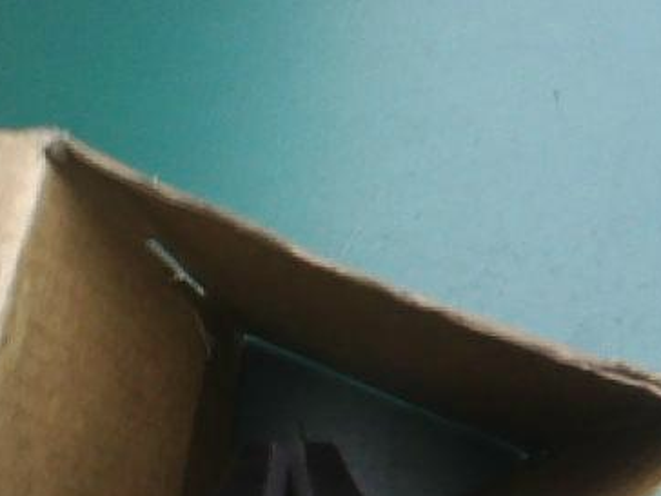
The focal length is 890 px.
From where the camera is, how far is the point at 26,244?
120mm

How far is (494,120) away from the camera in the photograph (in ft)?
1.09

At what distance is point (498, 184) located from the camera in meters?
0.33

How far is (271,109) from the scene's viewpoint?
33.9cm

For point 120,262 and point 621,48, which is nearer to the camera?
point 120,262

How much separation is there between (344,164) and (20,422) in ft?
0.71

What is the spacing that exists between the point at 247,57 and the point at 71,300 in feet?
0.73

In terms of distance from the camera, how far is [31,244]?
121 millimetres

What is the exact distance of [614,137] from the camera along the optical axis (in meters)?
0.33

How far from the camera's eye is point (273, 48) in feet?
1.14

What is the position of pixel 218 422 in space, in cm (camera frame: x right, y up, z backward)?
(-3.6, -5.7, -28.8)

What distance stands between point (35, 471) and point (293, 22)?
252 mm

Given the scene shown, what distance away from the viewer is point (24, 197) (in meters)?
0.12

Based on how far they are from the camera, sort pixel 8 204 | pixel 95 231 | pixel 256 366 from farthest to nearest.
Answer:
1. pixel 256 366
2. pixel 95 231
3. pixel 8 204

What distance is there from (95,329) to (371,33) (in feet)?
0.74

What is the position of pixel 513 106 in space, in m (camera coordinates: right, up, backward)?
(0.066, 0.052, -0.335)

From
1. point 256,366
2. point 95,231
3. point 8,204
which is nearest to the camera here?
point 8,204

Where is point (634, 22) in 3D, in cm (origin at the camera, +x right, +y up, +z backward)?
(11.2, 8.3, -34.5)

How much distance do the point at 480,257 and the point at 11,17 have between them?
209 millimetres

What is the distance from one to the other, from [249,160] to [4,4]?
125 millimetres

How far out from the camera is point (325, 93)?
0.34m
